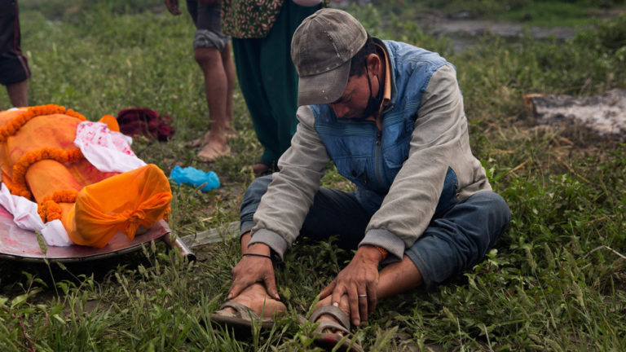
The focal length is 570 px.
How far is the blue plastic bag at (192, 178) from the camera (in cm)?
348.0
